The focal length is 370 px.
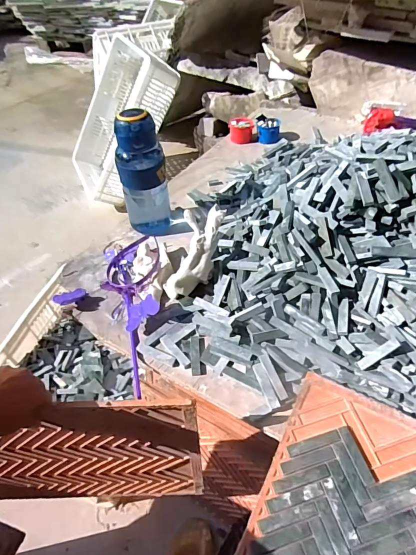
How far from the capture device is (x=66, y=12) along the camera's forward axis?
232.5 cm

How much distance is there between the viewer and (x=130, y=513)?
83.0 cm

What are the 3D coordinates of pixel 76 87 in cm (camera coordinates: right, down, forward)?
(-80.6, -116.8, 228.0)

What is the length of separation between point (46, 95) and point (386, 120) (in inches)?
75.53

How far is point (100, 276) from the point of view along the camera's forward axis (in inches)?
25.95

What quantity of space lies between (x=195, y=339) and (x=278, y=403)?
155 mm

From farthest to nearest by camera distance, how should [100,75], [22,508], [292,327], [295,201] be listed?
[100,75] → [22,508] → [295,201] → [292,327]

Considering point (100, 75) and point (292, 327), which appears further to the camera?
point (100, 75)

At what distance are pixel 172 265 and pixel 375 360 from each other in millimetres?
375

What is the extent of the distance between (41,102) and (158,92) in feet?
3.712

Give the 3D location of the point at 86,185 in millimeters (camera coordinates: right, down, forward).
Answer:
(-516, -391, 1573)

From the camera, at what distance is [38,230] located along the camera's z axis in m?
1.414

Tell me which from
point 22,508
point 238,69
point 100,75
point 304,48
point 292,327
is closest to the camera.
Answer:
point 292,327

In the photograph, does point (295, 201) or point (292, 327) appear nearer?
point (292, 327)

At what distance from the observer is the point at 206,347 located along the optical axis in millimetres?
554

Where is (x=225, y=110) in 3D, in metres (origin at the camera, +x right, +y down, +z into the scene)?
(0.063, -0.592, 1.318)

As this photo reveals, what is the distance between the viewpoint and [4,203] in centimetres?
148.4

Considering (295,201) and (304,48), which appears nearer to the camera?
(295,201)

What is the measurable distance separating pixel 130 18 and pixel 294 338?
258.1 cm

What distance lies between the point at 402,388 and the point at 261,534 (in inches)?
9.77

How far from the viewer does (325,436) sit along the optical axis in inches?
17.24

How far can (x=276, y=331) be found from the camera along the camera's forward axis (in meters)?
0.542

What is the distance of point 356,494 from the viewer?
0.399 m
